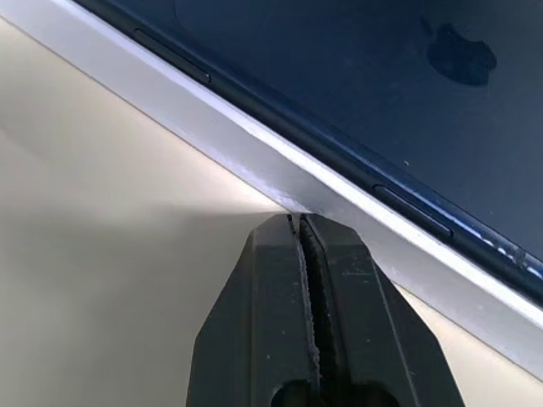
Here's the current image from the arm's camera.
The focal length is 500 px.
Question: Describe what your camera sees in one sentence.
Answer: My black gripper fingers are at the pale edge of something holding a dark blue device with side buttons and a logo on its back, above a cream-coloured surface.

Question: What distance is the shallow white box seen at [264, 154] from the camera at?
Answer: 9.5 cm.

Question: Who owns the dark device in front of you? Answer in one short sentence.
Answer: I can't tell who owns it from this photo.

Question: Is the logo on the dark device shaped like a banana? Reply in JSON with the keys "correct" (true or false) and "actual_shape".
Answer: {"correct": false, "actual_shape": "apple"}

